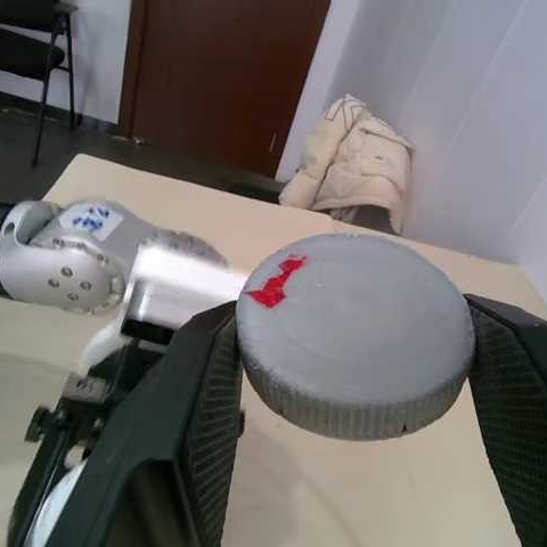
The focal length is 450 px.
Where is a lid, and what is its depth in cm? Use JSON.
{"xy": [354, 336], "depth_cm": 8.7}
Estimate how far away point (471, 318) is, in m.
0.094
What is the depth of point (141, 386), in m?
0.069
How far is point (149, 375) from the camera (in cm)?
7.2
